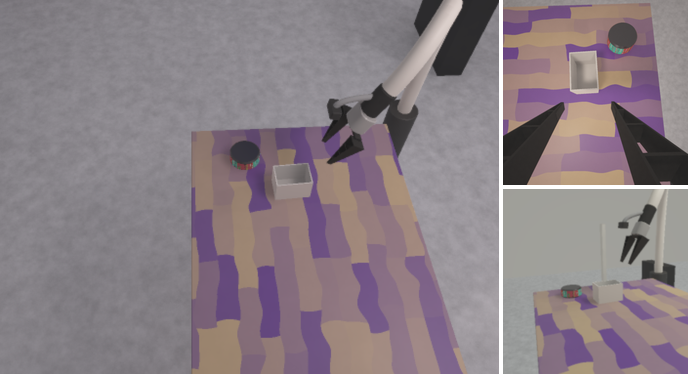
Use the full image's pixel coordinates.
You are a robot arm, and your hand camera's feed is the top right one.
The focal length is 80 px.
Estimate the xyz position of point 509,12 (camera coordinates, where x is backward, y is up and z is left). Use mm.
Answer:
(-299, 283, 306)

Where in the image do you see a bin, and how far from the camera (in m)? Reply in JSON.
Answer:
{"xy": [583, 72], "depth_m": 0.264}

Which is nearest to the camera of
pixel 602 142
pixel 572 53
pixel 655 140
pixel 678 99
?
pixel 655 140

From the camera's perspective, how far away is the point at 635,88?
0.847 feet

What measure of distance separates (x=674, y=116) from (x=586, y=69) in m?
1.305

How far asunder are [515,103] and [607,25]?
0.387m

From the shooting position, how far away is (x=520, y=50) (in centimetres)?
28.0

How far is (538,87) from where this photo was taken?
26.3 cm

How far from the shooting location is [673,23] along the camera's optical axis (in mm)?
1186

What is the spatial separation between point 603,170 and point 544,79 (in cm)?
31.6

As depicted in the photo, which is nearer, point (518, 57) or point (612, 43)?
point (612, 43)

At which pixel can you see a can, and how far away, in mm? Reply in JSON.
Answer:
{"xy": [621, 38], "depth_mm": 242}

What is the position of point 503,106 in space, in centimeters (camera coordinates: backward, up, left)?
(-25.7, -4.2, 28.0)

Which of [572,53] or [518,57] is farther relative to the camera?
[518,57]

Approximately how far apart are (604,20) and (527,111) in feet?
1.264

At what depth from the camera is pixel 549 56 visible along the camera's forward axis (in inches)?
10.85

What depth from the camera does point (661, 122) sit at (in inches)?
9.62

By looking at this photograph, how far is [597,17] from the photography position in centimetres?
29.1

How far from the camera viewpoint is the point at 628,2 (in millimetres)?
1242
